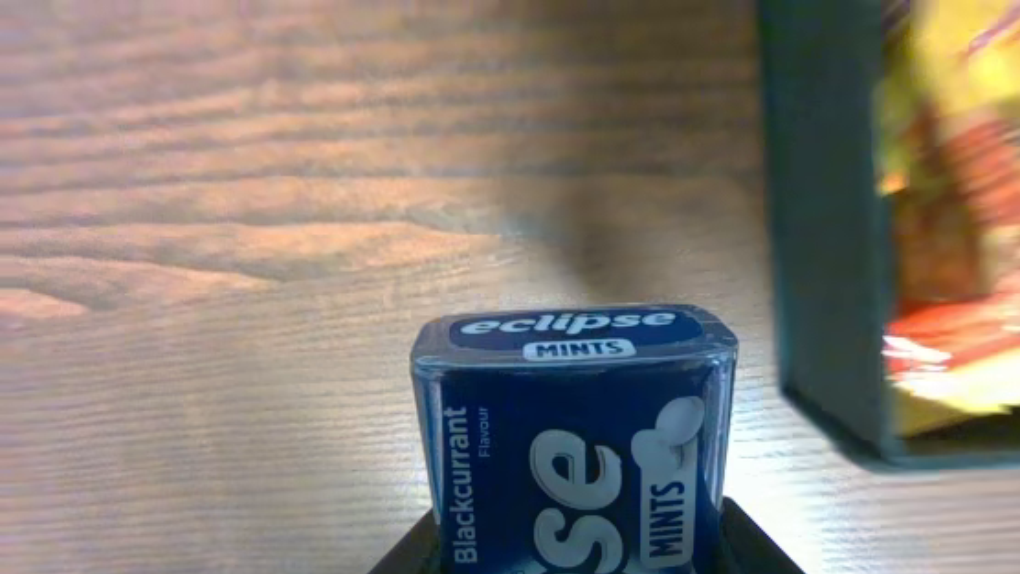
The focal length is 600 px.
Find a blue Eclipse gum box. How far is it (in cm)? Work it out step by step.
Location: (573, 397)
Edges: (430, 482), (721, 482)
Apparent size = 721 - 430 = 291 px
Actual size ≈ 3.6 cm
Depth = focal length · actual size / apparent size = 600 · 3.6 / 291 = 7.4 cm
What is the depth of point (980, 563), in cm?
19.5
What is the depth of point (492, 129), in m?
0.197
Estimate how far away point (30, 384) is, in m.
0.224
